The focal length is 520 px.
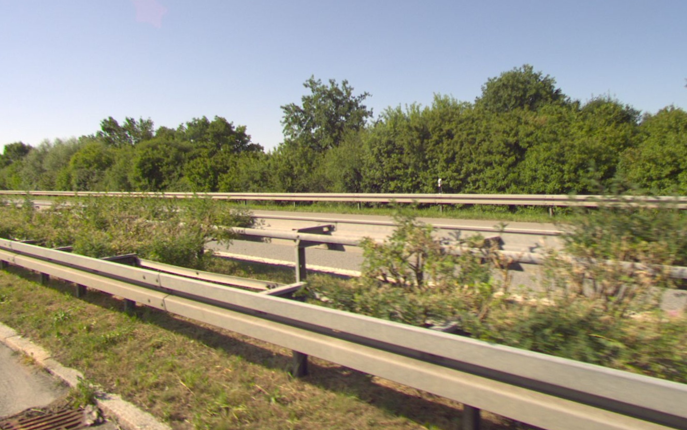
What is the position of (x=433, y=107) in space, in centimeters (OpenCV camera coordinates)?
(453, -522, 2534)

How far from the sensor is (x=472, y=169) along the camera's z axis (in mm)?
19496

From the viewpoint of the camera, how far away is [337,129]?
4246 cm

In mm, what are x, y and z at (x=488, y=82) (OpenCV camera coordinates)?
(10632, -9386, 36796)

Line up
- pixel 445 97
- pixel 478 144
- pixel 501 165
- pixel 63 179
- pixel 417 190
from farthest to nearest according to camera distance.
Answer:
pixel 63 179 → pixel 445 97 → pixel 417 190 → pixel 478 144 → pixel 501 165

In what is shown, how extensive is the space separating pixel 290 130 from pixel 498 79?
1781 cm

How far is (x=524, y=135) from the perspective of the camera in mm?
18835

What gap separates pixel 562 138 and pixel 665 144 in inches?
128

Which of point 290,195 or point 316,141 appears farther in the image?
point 316,141

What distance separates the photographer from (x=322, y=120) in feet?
139

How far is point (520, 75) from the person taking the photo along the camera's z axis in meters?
35.4

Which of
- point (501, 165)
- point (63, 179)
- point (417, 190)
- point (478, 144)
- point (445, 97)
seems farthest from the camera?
point (63, 179)

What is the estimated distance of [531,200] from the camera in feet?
51.3

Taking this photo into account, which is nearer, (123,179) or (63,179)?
(123,179)

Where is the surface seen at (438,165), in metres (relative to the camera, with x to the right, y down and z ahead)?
(3.92, -1.98, 21.12)

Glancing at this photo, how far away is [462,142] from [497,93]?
17437 mm

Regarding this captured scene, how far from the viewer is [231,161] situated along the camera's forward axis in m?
37.4

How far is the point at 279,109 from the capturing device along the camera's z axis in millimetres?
45836

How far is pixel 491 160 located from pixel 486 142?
1.34 meters

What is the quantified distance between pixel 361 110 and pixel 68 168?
3108cm

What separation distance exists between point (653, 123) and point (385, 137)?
11.0 m

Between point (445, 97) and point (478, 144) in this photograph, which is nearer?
point (478, 144)

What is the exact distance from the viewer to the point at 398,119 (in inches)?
945
